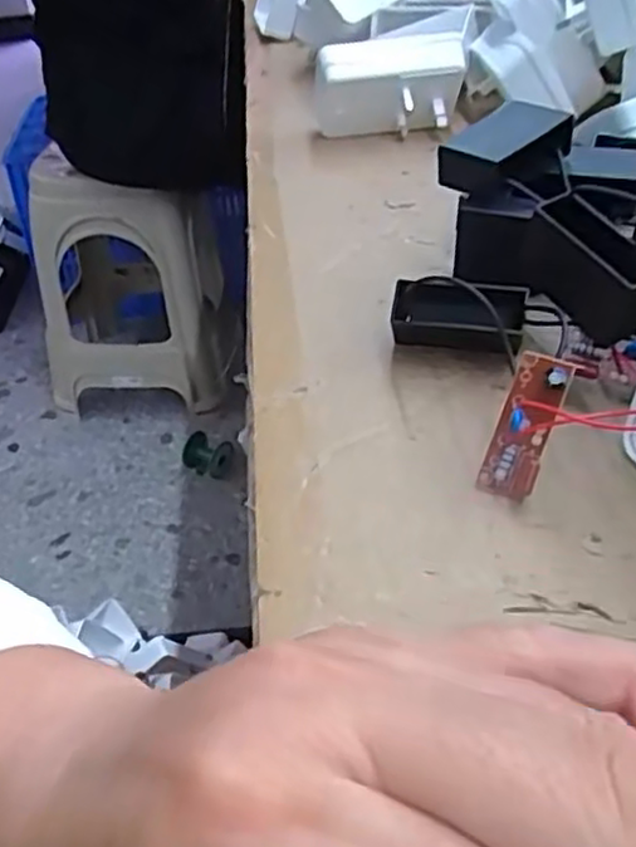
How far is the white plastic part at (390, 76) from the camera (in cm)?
50.6
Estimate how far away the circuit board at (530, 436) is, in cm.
24.9
